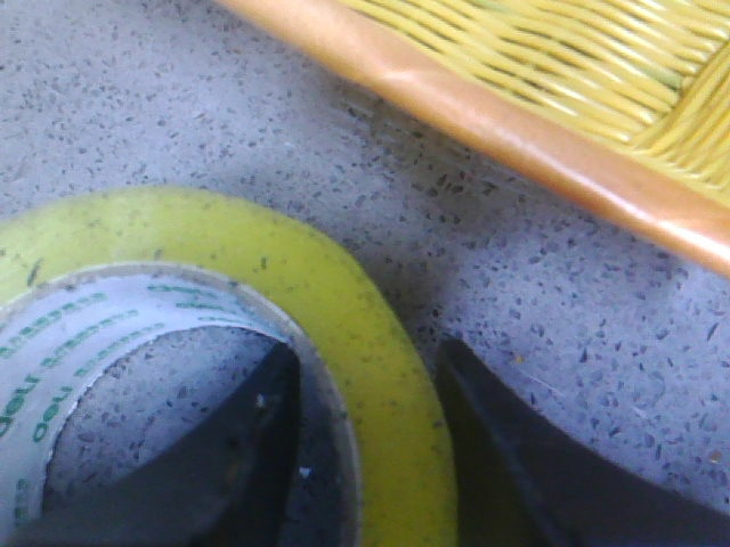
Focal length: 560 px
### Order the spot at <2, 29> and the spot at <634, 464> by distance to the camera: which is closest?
The spot at <634, 464>

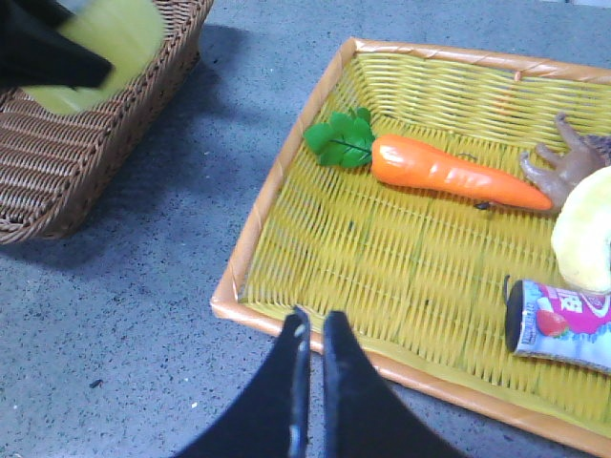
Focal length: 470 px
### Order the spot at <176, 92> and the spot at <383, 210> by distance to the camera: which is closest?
The spot at <383, 210>

